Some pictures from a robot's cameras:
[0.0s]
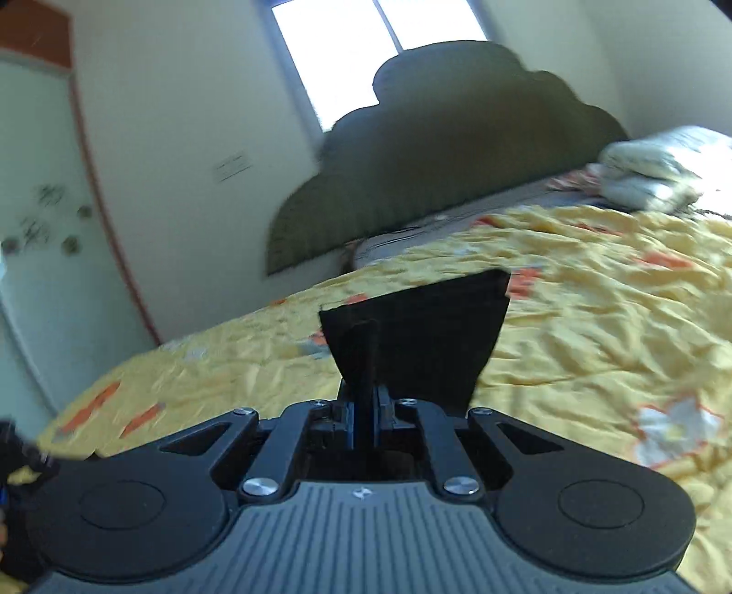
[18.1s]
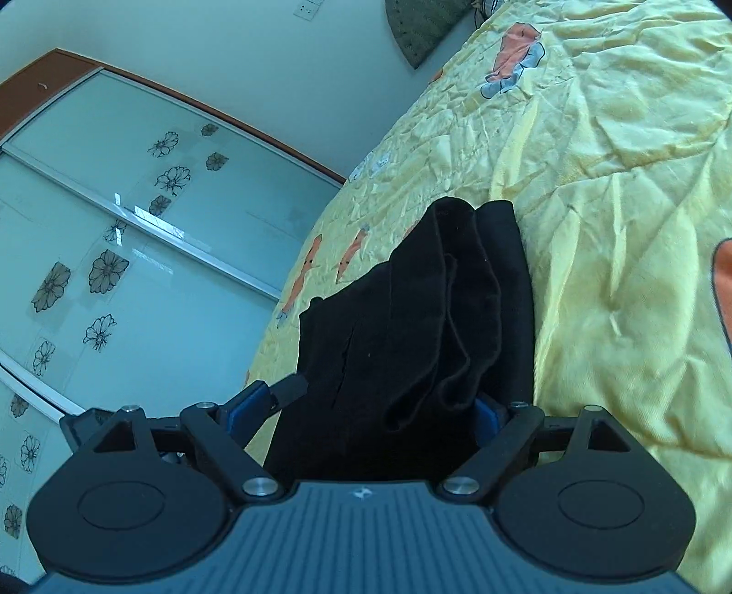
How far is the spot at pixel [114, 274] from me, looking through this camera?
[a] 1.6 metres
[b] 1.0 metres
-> b
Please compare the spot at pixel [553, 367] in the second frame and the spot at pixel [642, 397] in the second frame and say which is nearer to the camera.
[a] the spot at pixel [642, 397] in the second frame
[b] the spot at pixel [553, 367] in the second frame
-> a
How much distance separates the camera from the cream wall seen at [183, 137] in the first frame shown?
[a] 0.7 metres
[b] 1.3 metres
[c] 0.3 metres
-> b
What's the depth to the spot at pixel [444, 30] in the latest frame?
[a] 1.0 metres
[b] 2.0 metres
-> a
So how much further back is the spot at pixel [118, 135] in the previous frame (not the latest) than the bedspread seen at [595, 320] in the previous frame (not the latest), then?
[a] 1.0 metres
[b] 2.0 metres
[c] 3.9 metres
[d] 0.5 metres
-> a
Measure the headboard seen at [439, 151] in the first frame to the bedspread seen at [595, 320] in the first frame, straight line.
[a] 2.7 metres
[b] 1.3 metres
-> b
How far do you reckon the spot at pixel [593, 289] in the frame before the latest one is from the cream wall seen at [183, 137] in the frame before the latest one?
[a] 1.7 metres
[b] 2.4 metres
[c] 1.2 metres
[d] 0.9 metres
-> a
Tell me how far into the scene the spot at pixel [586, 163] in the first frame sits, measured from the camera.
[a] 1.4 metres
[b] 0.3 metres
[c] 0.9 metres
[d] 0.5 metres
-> a
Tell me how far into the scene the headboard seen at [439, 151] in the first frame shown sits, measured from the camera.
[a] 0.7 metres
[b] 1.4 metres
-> b
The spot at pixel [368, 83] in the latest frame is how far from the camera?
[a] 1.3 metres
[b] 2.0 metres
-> a
